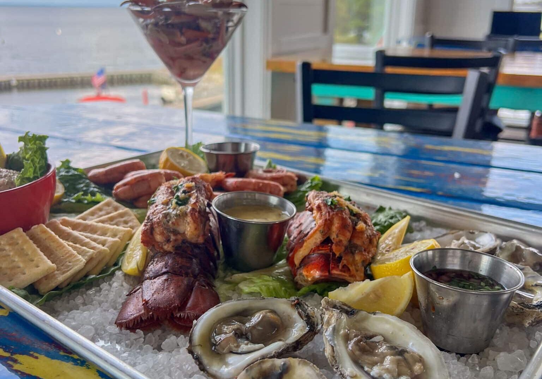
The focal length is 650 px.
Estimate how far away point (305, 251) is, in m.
0.45
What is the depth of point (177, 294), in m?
0.41
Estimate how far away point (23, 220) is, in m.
0.46
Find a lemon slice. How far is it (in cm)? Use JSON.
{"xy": [378, 294], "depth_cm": 40.5}
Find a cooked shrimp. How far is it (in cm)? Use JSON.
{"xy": [252, 185], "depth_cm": 57.4}
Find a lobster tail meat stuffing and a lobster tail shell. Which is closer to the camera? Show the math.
Lobster tail meat stuffing: at (330, 240), depth ≈ 45.5 cm
Lobster tail shell: at (172, 289), depth ≈ 41.1 cm
Depths: 41.1 < 45.5
Closer: lobster tail shell
